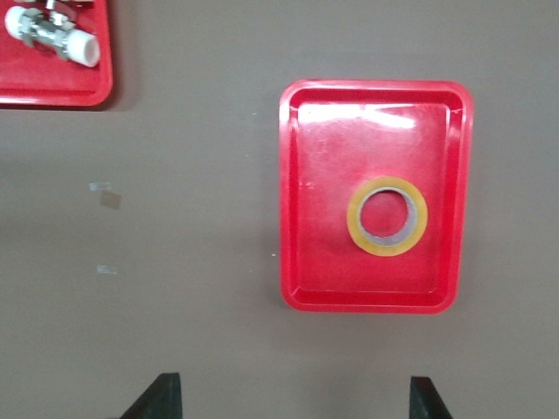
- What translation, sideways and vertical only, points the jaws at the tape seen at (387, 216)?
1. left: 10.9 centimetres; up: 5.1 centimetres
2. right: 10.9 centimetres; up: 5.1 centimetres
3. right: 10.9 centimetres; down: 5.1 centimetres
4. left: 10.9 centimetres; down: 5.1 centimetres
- 2
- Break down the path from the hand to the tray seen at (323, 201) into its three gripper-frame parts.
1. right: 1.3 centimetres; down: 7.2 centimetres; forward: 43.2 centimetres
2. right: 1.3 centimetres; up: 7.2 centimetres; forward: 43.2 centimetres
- 2
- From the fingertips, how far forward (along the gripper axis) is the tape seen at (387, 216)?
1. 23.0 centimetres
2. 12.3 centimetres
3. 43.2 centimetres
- 3
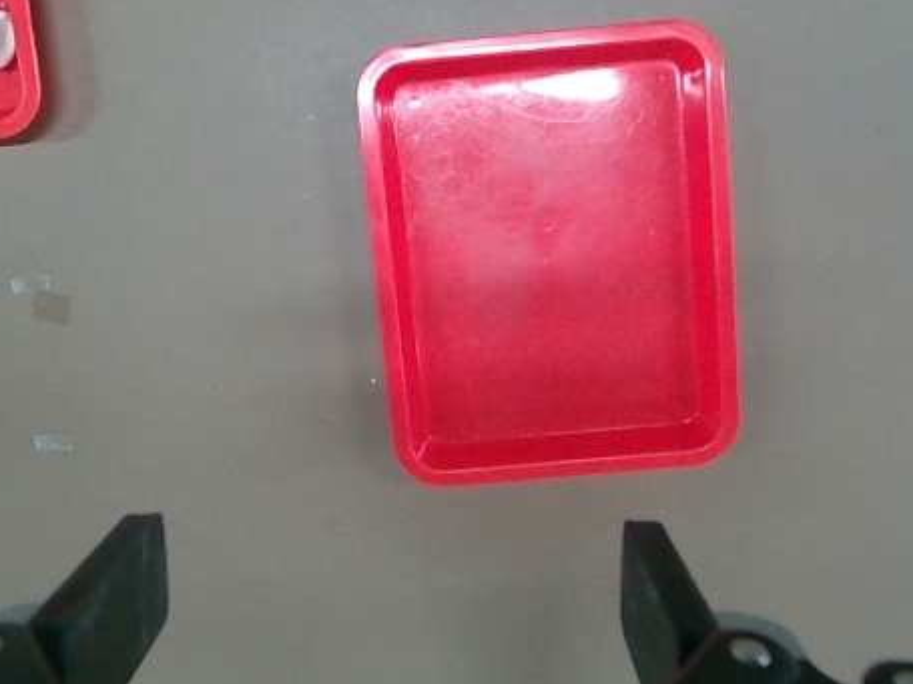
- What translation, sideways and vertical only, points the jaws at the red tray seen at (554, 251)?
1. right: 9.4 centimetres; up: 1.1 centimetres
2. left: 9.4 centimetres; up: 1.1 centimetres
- 1
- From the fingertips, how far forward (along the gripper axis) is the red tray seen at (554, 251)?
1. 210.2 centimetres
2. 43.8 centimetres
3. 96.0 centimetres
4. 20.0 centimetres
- 2
